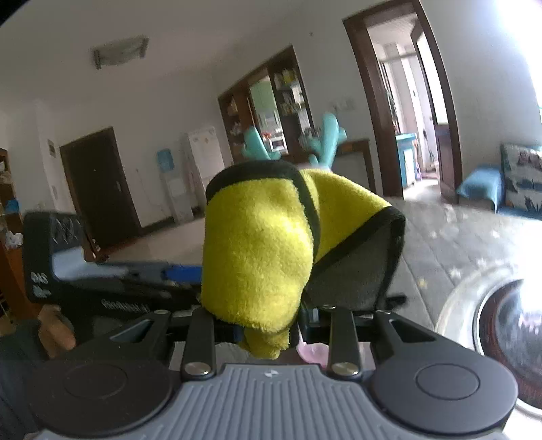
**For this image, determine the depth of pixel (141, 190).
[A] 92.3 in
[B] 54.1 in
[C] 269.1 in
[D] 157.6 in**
D

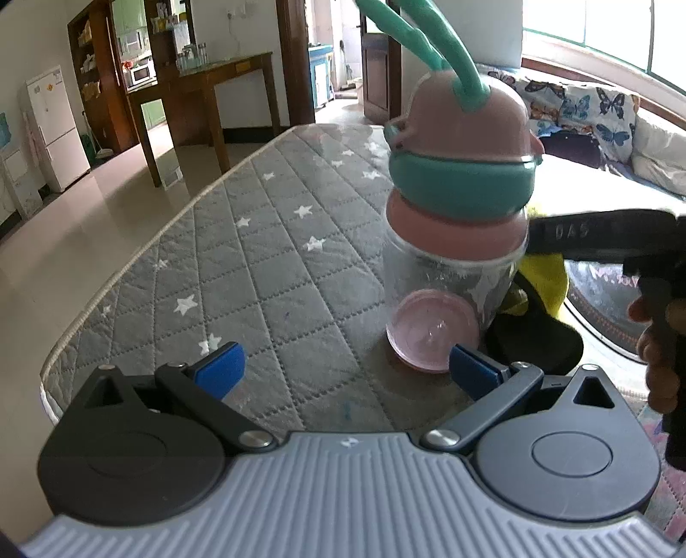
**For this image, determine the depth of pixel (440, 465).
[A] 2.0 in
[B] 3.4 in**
A

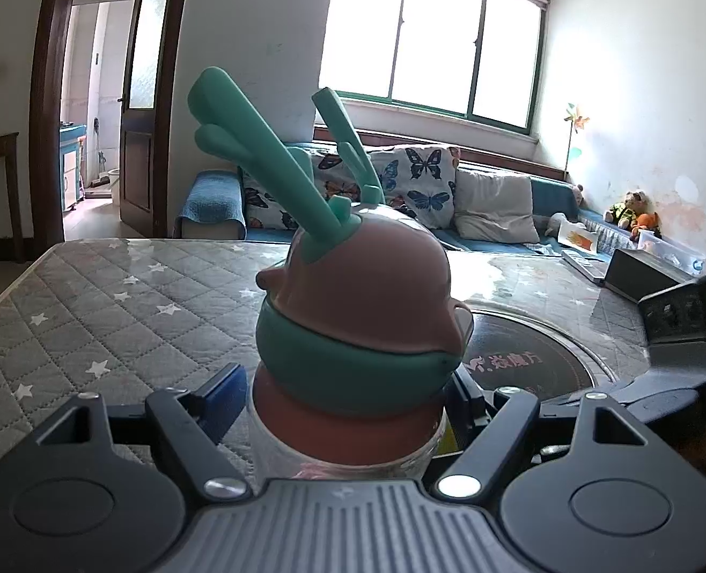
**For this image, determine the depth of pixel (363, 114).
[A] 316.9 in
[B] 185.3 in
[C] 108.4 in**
C

